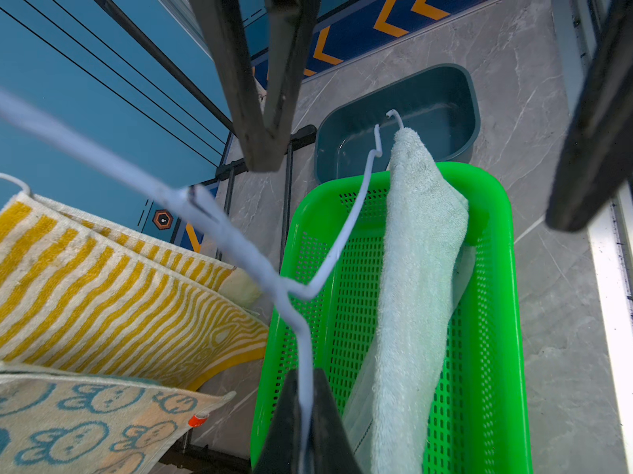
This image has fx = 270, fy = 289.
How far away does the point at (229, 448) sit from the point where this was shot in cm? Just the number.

43.9

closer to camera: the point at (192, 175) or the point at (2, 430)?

point at (2, 430)

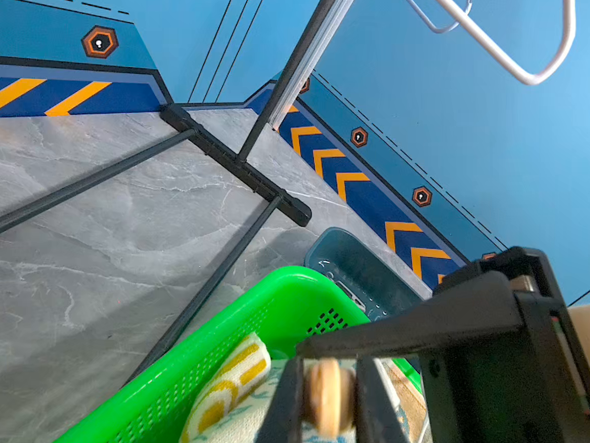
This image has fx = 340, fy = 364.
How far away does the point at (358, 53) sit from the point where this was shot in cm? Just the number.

75.4

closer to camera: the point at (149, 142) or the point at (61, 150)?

point at (61, 150)

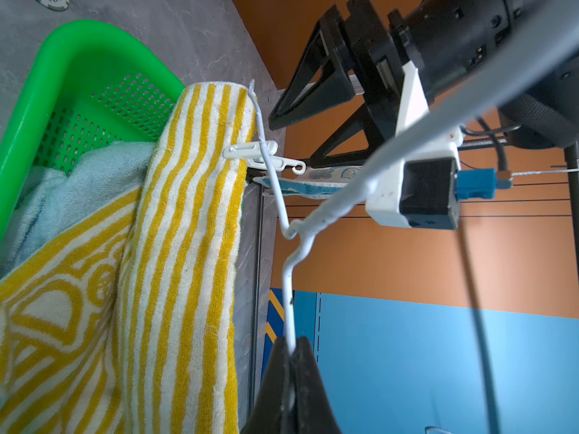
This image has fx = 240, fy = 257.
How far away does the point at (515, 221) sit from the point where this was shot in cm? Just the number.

56.5

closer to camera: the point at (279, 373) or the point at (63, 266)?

point at (279, 373)

